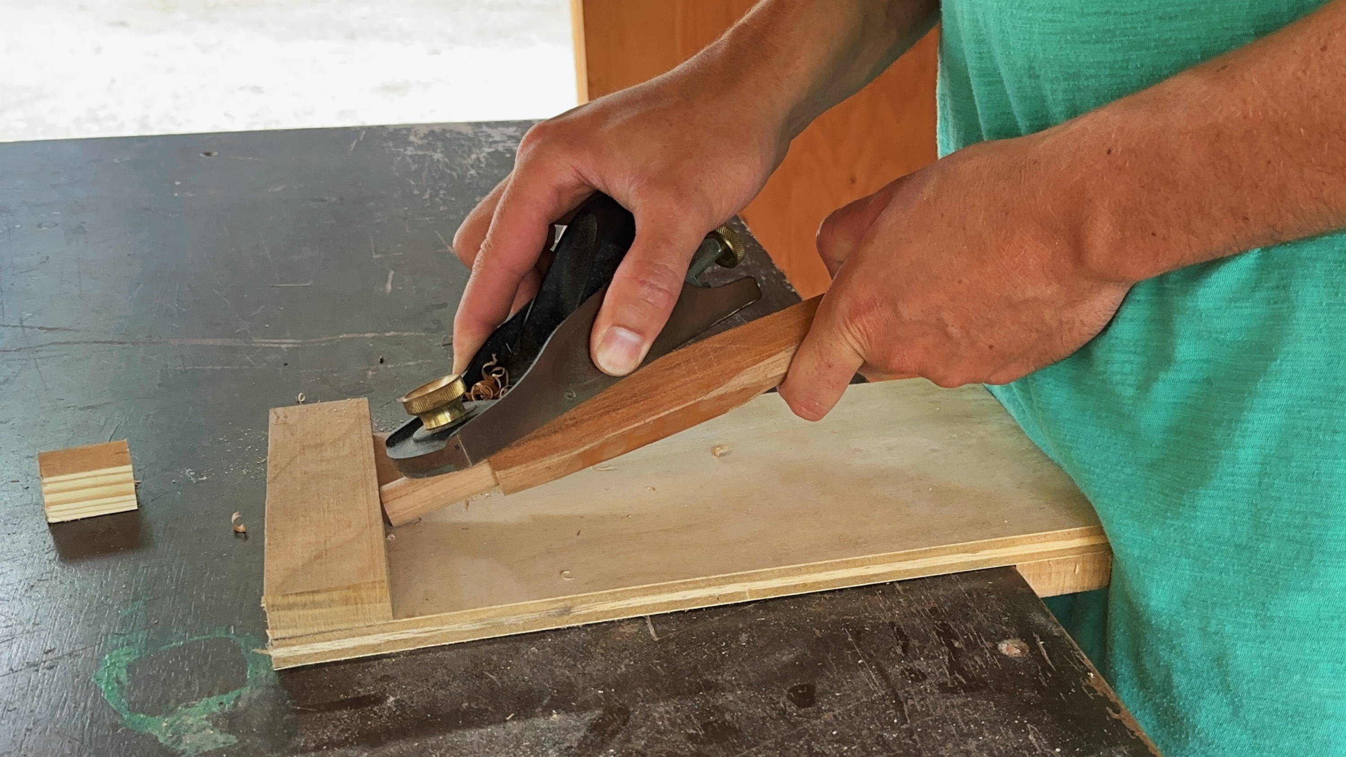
So how far is the point at x=1275, y=606 from the small wood block @ x=322, y=523 in inches? Tell me briefly. About 14.4 in, straight-line.
So how far is the hand plane @ x=555, y=346 from the striped plywood block @ x=86, y=481 in inches? Tell me briefly. About 8.6 in, straight-line.
So how far is the plywood board @ x=730, y=522 from the point at x=482, y=572 in inches? Tell me briefly. About 4.2 in, straight-line.
So how far is the point at x=206, y=539 from the point at x=345, y=498 in inches? Tell me briefly. About 2.9 in, straight-line.
Could you estimate how far the plywood board @ x=730, y=522 is from the camera in inches? Tell me briefly. Depth: 26.0 in.
Tell me the distance from the camera to the striped plywood block @ x=86, y=481. Answer in inches. Tell me briefly. 26.6 in or so.
